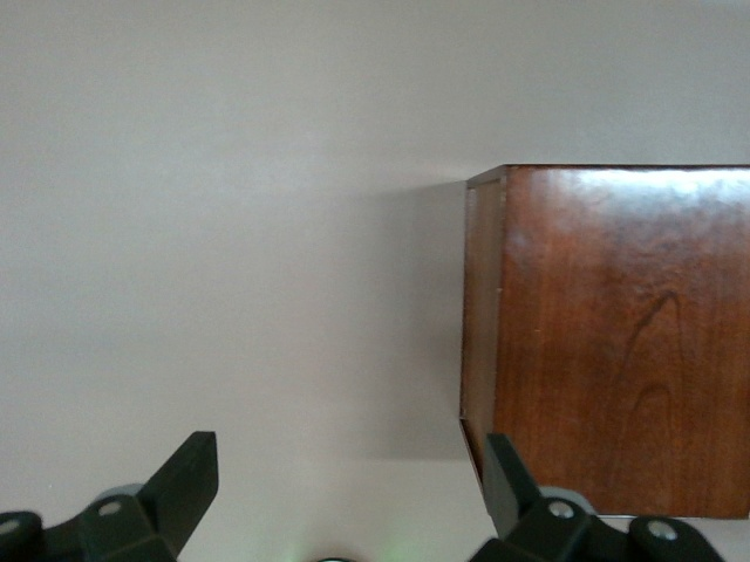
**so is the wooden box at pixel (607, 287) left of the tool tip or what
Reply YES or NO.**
NO

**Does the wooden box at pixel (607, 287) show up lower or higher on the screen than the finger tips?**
higher

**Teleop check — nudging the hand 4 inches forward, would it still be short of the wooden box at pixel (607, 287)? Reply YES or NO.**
YES

